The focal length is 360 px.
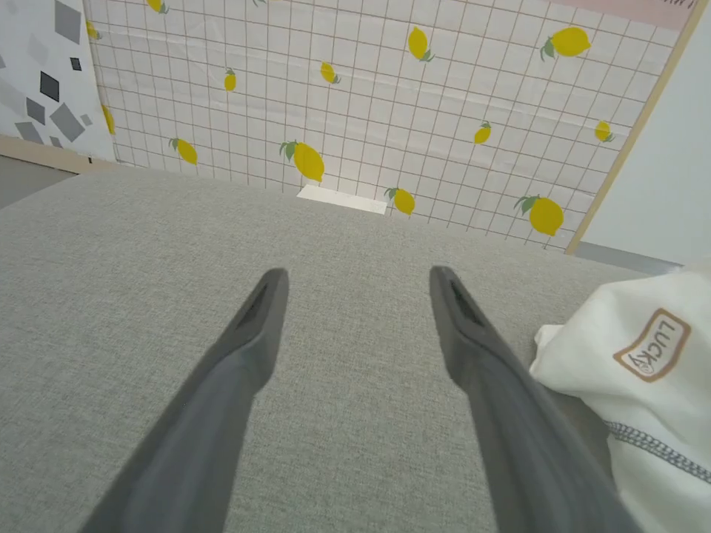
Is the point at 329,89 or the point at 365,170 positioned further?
the point at 365,170

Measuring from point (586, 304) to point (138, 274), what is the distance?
0.306m

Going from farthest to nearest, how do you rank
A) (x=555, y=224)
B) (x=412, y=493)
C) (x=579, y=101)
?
(x=555, y=224)
(x=579, y=101)
(x=412, y=493)

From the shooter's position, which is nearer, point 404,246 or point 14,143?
point 404,246

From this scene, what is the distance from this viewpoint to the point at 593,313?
0.701ft

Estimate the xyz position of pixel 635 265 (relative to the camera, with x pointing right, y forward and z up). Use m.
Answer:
(0.842, 1.086, 0.003)

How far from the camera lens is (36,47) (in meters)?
0.846

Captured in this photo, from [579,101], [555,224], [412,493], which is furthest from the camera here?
[555,224]

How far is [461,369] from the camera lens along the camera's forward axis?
8.5cm

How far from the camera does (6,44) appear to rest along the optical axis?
0.852 metres

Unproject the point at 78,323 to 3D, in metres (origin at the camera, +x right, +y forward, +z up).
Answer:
(-0.175, 0.221, -0.036)

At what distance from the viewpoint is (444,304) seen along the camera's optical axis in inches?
3.67

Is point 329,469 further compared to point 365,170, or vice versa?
point 365,170

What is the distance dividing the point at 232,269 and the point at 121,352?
9.7 centimetres

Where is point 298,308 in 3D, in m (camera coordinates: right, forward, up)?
(-0.040, 0.259, -0.030)

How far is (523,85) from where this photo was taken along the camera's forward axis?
0.726 m

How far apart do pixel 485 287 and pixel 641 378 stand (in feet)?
0.454

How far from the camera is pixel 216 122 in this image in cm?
89.0

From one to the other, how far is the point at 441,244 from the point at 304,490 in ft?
0.861

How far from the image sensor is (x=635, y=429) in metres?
0.180

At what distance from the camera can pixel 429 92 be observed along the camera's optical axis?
2.512 feet

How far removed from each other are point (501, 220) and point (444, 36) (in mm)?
438

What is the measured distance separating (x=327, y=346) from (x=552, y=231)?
83.4 cm
